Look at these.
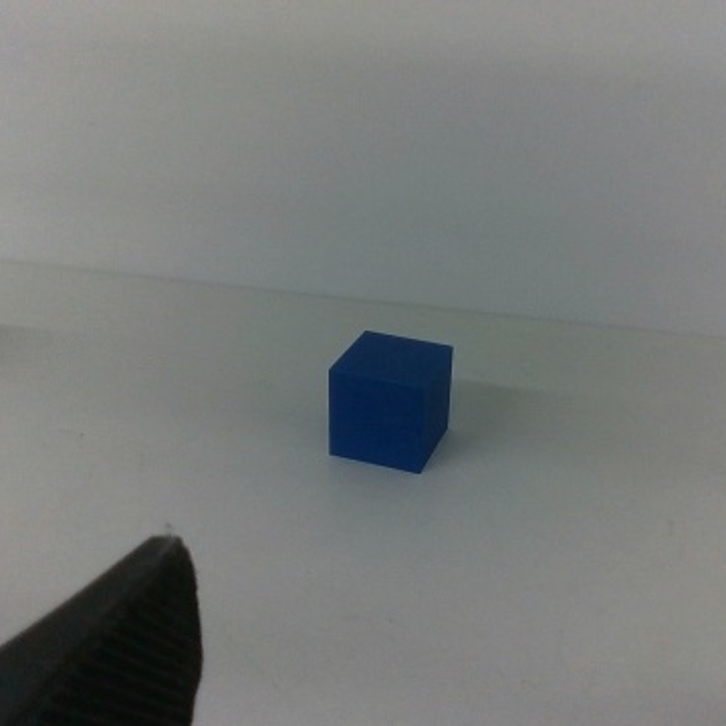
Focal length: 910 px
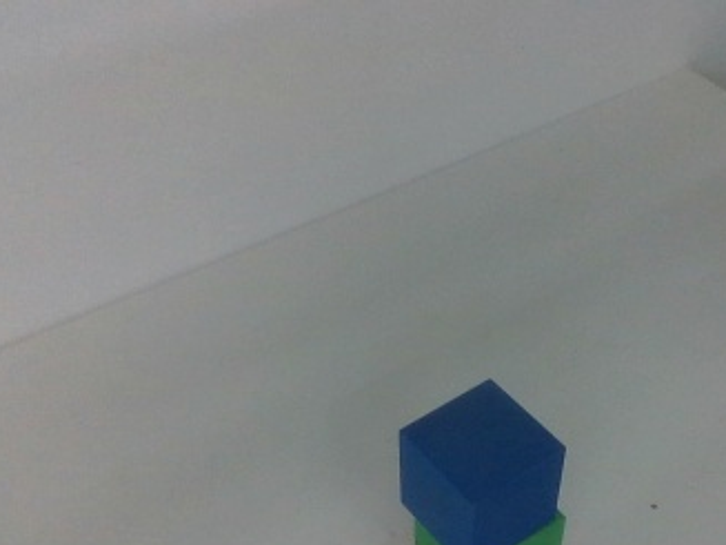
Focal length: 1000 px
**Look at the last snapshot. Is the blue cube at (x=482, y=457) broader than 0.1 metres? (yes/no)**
No.

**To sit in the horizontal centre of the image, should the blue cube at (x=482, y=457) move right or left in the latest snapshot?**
left

